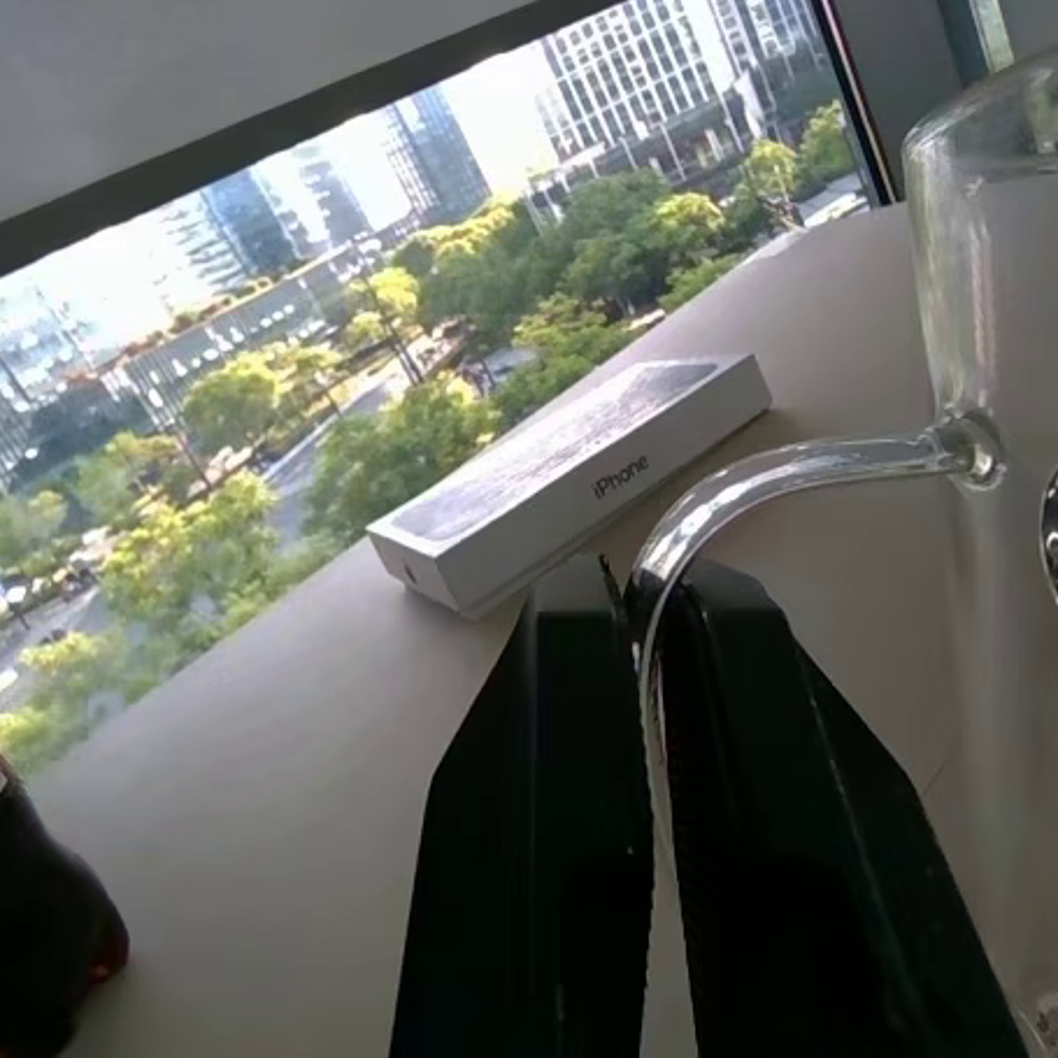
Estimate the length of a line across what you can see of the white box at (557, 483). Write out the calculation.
Actual span ≈ 18.5 cm
Endpoints: (407, 582), (751, 357)
Span in the image = sqrt((751 - 407)^2 + (582 - 357)^2) = 411 px
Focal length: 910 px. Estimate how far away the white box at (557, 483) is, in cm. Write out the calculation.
Distance from the camera = focal length * actual span / span in the image = 910 * 18.5 / 411 = 41.0 cm
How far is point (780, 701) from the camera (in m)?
0.069
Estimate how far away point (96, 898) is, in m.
0.252
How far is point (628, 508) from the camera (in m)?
0.388
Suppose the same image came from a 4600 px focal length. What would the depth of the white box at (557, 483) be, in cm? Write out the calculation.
Distance from the camera = focal length * actual span / span in the image = 4600 * 18.5 / 411 = 207.1 cm
